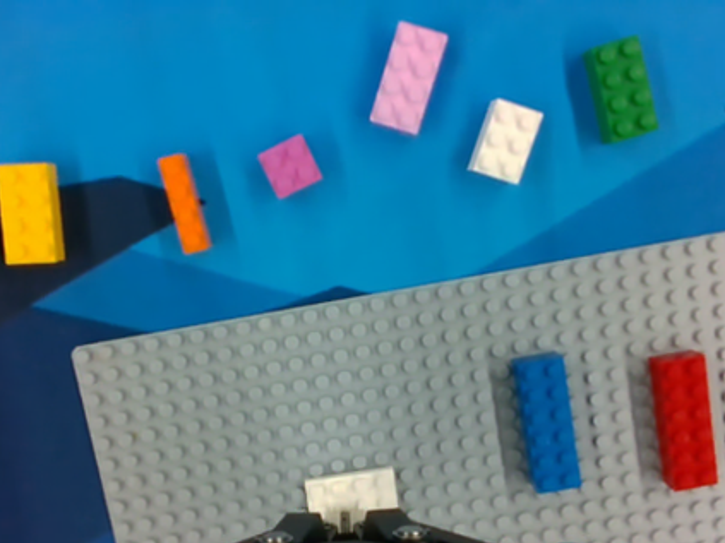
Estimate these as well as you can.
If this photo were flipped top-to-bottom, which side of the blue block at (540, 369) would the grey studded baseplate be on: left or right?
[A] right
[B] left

B

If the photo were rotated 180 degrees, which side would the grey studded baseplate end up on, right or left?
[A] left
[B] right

B

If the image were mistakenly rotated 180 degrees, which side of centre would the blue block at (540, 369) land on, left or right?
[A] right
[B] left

B

